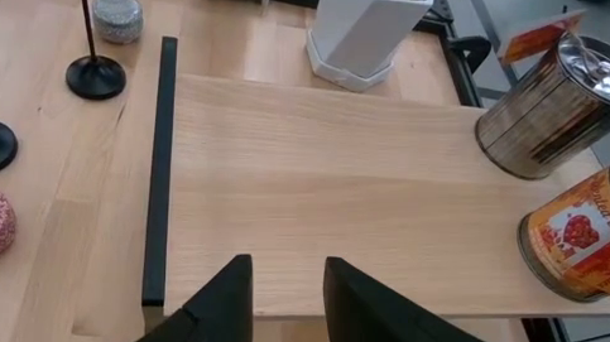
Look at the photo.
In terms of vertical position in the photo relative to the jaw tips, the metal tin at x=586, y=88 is further up.
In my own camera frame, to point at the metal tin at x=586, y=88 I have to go up.
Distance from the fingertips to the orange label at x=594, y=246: 25.1 cm.
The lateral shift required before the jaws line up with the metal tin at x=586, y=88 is 22.5 cm to the right.
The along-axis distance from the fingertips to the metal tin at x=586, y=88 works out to 20.4 cm.
